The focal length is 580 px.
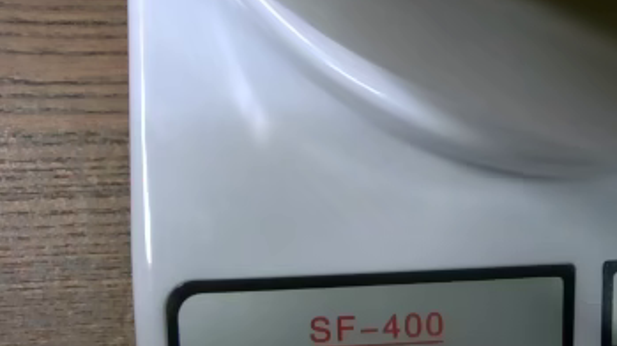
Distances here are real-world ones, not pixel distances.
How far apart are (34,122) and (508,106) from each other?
92 millimetres

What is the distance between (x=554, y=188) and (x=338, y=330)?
1.71 inches

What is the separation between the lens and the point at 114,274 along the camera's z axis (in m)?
0.120

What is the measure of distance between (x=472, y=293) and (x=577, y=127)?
0.033m

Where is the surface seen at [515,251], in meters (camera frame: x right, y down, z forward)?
(0.035, 0.013, 0.092)

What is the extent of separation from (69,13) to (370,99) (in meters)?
0.069

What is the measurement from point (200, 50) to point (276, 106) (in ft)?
0.051

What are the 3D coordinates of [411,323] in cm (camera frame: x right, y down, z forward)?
(1.7, 2.5, 9.3)

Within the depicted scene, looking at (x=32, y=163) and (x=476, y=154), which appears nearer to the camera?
(x=476, y=154)

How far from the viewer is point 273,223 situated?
95 mm

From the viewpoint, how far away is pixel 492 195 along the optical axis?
9.2 centimetres

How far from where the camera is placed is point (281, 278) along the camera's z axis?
0.094 m

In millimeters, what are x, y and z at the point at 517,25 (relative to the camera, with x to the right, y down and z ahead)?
(34, -24, 92)

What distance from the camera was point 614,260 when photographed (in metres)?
0.091

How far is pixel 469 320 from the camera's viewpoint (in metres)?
0.092

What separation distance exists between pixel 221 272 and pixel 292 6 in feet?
0.146

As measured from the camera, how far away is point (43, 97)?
4.94 inches

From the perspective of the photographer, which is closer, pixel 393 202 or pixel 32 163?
pixel 393 202

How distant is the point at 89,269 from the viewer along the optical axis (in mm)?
121

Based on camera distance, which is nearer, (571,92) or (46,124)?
(571,92)

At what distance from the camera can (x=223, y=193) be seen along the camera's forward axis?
0.317 ft
